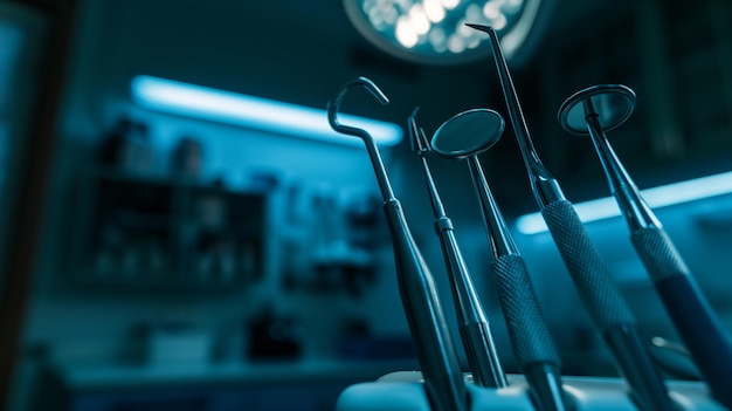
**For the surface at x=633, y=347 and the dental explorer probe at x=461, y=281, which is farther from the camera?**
The dental explorer probe at x=461, y=281.

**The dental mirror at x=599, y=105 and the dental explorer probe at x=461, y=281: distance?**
68 millimetres.

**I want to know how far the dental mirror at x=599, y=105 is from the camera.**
165 millimetres.

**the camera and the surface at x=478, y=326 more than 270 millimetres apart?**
No.

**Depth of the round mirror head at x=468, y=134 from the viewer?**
181 millimetres.

